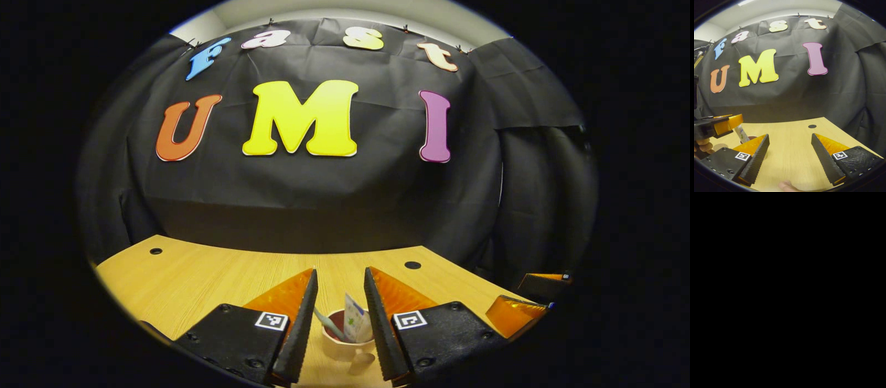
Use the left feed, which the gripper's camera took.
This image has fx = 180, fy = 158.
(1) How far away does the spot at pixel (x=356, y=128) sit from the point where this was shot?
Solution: around 49.4 centimeters
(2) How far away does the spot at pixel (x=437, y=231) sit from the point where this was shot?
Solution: around 58.1 centimeters
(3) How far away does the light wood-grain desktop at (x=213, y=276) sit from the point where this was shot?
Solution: around 27.7 centimeters
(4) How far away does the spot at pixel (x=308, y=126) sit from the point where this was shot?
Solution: around 47.0 centimeters
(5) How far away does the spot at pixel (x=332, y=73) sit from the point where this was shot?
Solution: around 46.6 centimeters
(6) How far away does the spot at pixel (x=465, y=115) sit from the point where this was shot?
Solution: around 51.3 centimeters
